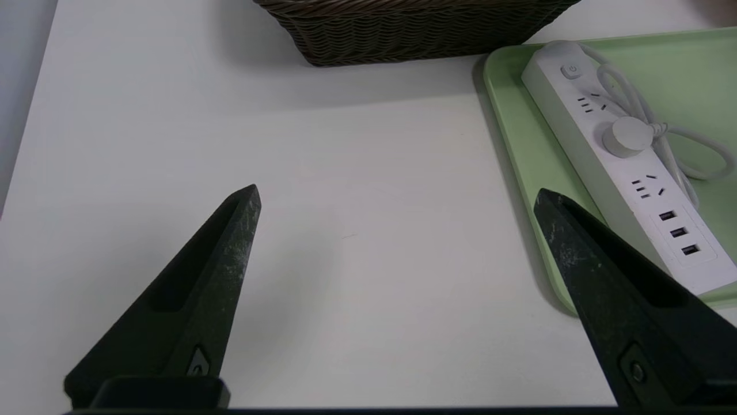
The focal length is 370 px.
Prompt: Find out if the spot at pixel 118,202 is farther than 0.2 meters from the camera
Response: yes

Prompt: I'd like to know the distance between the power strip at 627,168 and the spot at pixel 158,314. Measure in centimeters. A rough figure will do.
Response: 34 centimeters

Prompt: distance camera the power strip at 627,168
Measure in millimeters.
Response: 292 millimeters

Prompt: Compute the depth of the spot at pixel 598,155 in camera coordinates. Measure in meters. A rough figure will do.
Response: 0.30 meters

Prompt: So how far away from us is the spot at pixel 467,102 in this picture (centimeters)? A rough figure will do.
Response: 35 centimeters

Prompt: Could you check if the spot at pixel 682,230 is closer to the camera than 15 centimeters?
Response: no

